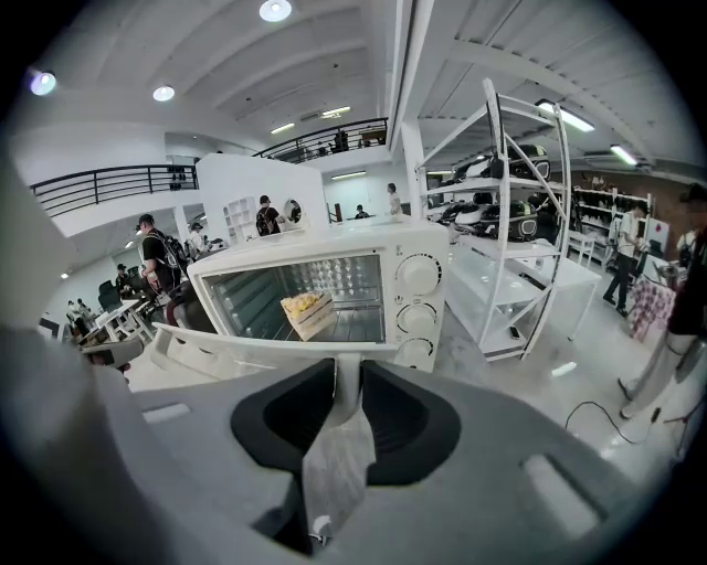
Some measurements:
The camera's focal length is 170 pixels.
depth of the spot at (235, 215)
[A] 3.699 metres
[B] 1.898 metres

[A]

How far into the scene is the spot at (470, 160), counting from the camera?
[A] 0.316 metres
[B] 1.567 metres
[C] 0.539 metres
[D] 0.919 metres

[B]

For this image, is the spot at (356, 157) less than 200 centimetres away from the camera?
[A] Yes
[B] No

[B]

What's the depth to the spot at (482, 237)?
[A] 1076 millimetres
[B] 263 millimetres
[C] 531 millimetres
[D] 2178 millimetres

[A]

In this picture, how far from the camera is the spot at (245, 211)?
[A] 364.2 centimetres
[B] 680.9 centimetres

[A]

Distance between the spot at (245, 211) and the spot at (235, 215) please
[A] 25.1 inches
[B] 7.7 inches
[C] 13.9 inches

[C]

